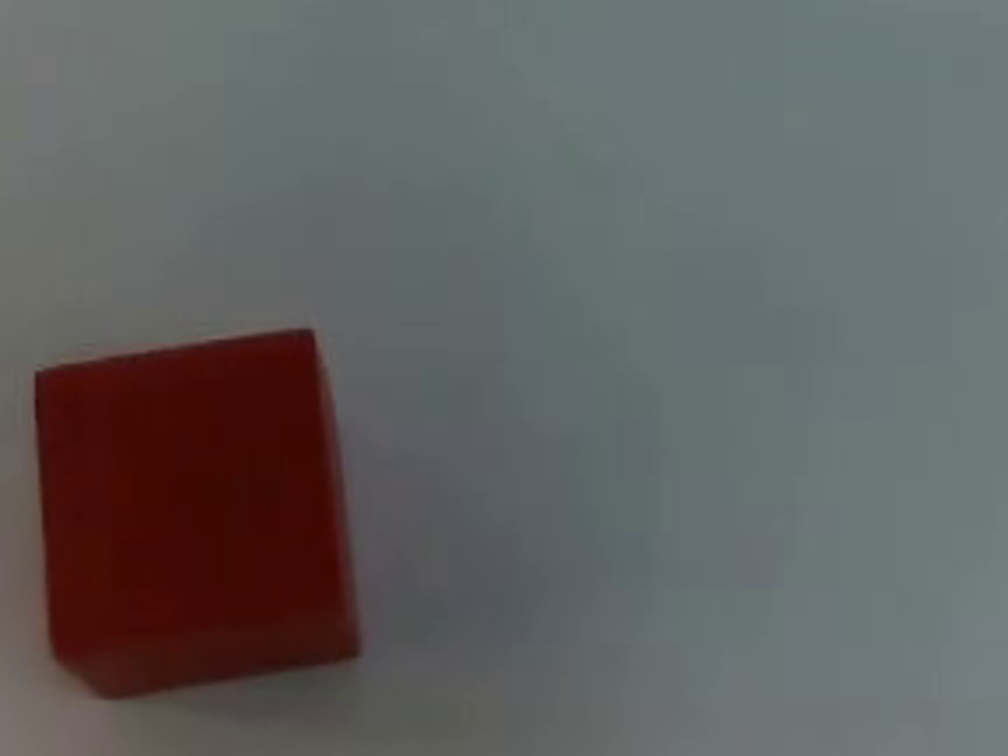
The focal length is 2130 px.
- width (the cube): 5.0 centimetres
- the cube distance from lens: 35.7 centimetres
